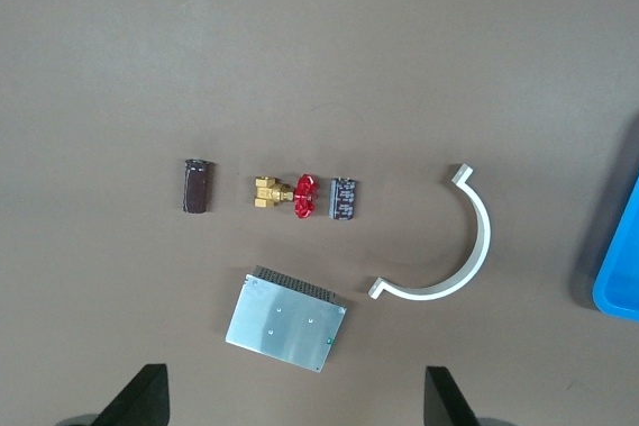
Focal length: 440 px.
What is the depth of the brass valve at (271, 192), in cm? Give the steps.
Actual size ~ 4.4 cm
Edge pixels: (256, 192), (293, 192)
Apparent size = 293 - 256 = 37 px
Depth = focal length * actual size / apparent size = 440 * 4.4 / 37 = 52.3 cm
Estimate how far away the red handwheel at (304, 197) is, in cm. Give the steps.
Actual size ~ 4.9 cm
Edge pixels: (302, 217), (308, 175)
Apparent size = sqrt((308 - 302)**2 + (217 - 175)**2) = 42 px
Depth = focal length * actual size / apparent size = 440 * 4.9 / 42 = 51.3 cm
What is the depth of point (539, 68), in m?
0.499
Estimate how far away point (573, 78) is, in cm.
50.1
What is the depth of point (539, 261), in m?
0.558
